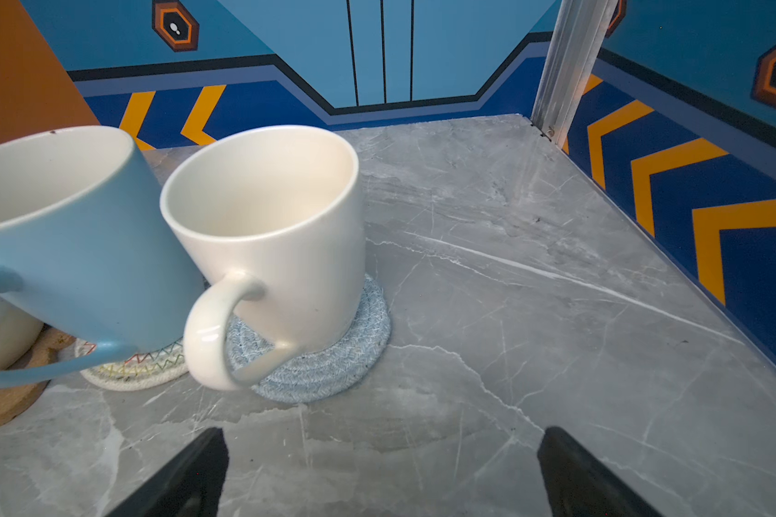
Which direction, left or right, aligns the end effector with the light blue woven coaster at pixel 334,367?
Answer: Left, I think.
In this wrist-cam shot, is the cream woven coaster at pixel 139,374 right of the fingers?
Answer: no
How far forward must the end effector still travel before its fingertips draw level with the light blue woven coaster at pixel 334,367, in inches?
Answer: Estimated 3.0 in.
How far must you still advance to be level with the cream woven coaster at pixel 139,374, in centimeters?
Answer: Looks like 7.9 cm.
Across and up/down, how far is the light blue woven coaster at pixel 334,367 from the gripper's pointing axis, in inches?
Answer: The gripper should go 1.2 in left and 1.8 in down.
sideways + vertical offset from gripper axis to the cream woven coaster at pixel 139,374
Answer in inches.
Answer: The alignment correction needed for the cream woven coaster at pixel 139,374 in the tool frame is 5.8 in left and 2.0 in down.
